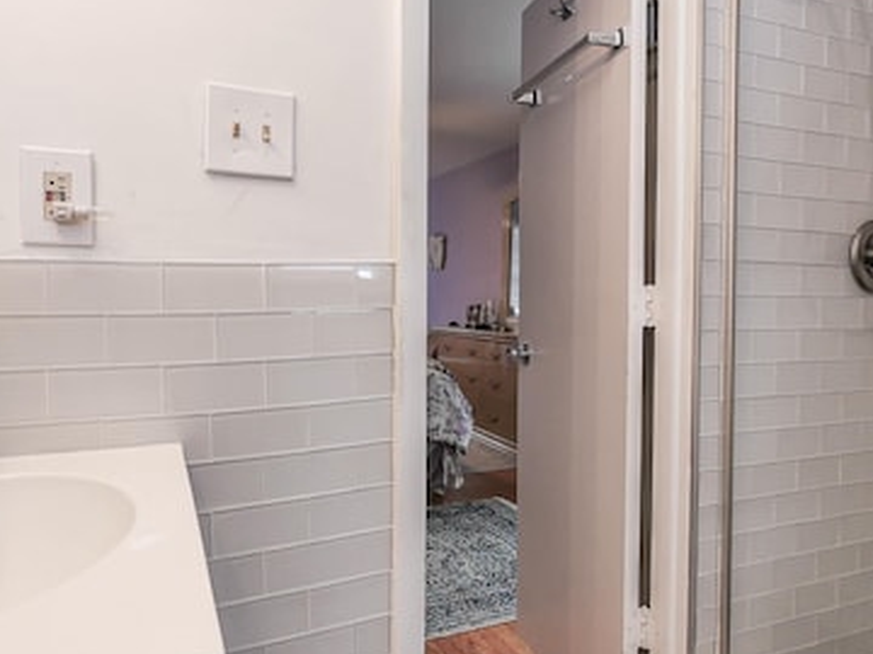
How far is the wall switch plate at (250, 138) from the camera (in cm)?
97.6
